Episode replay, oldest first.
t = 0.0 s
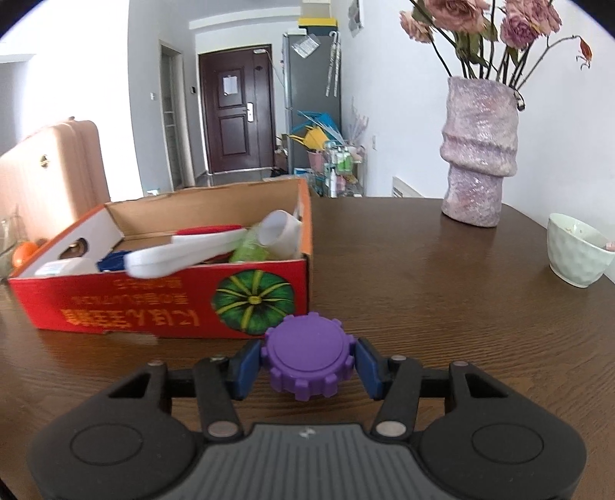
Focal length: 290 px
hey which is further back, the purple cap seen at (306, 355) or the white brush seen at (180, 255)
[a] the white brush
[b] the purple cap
a
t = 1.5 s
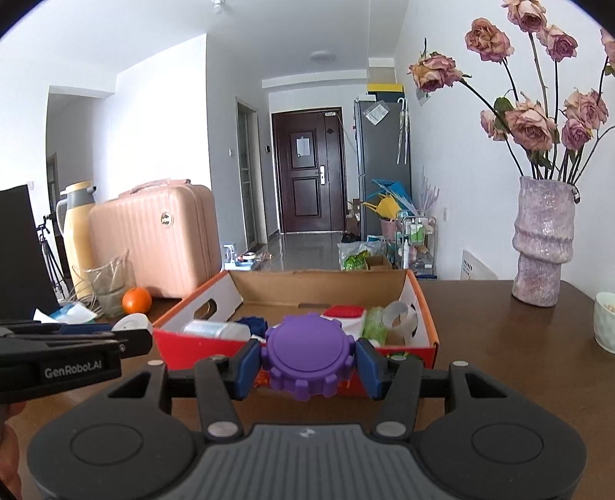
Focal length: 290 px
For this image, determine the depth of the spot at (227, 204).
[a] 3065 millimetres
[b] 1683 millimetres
a
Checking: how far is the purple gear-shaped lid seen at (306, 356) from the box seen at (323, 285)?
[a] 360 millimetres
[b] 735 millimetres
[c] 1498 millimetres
a
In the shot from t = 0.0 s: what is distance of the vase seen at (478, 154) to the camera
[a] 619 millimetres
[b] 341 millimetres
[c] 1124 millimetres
b
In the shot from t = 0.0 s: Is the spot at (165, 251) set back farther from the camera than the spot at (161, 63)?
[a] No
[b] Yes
a
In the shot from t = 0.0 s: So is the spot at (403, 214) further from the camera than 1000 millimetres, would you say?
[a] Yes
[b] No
b
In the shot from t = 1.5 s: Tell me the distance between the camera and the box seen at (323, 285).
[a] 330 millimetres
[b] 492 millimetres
b
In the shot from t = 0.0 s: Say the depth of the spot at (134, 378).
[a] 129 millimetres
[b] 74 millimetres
b
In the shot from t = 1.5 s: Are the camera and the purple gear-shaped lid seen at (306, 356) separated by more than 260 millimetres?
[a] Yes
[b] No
b
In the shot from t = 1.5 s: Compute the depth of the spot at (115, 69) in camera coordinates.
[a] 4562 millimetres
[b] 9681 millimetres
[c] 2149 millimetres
c
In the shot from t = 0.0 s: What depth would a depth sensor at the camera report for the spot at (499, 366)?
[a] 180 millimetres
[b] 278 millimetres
a
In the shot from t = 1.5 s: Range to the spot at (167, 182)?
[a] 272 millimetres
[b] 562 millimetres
b
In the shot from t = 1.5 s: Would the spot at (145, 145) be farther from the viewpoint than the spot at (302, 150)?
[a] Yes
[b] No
b
